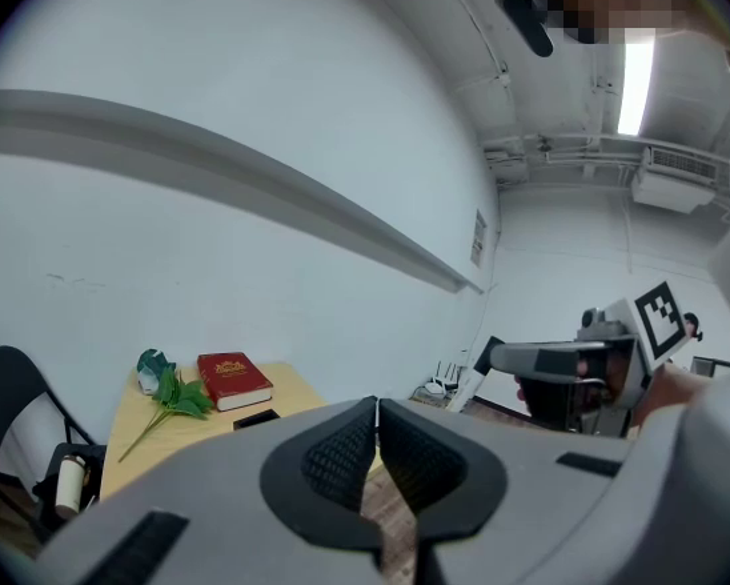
Need the farther of the spot at (x=545, y=359) and the spot at (x=422, y=281) from the camera. -> The spot at (x=422, y=281)
How far back from the lens is the spot at (x=209, y=167)? Round it. Spell it out. -> Fifty-four centimetres
Give the depth of the spot at (x=444, y=443) relative to the camera. Round it. Spell it out. -> Six centimetres
Is the spot at (x=453, y=284) nearer to the point the photo was taken from than the spot at (x=441, y=248)? -> No
In this photo, does the spot at (x=442, y=256) lie less than 100 centimetres from the point the shot was taken from? -> No
